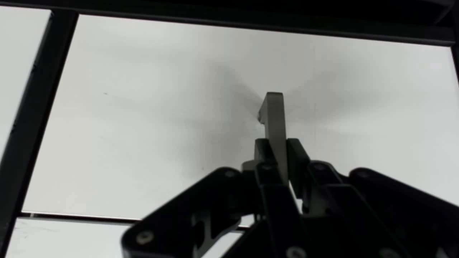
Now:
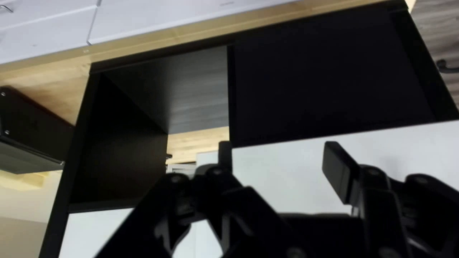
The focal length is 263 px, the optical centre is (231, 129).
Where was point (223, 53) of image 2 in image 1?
out of view
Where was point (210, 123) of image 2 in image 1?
out of view
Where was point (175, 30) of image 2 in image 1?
out of view
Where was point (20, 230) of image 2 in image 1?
out of view
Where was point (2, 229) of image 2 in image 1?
out of view
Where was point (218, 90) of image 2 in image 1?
out of view
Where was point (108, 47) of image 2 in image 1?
out of view
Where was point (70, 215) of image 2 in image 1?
out of view
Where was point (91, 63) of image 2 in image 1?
out of view
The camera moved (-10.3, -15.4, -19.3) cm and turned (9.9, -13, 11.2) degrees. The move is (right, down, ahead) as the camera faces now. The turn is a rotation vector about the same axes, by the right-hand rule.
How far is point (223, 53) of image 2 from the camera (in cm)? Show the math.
In image 1: out of view, so can't triangulate
Depth ≈ 62.1 cm
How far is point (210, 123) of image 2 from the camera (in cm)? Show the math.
In image 1: out of view, so can't triangulate
Depth ≈ 92.4 cm
